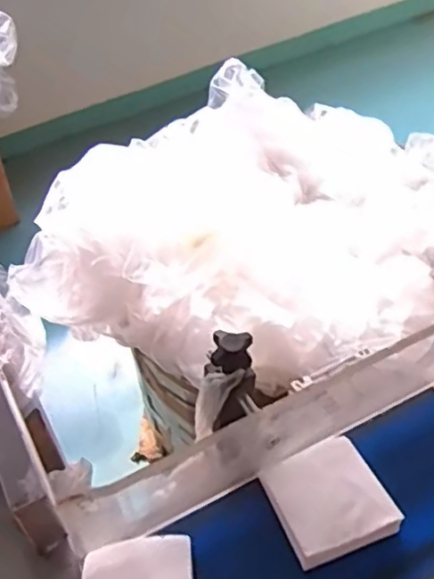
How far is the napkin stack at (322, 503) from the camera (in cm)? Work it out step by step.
Edge pixels: (305, 449), (355, 551)
Real size ~ 10.5 cm
Size in the image = sqrt((355 - 305)**2 + (551 - 449)**2) = 114 px
Focal length ~ 610 px
Distance = focal length * real size / size in the image = 610 * 10.5 / 114 = 56.2 cm
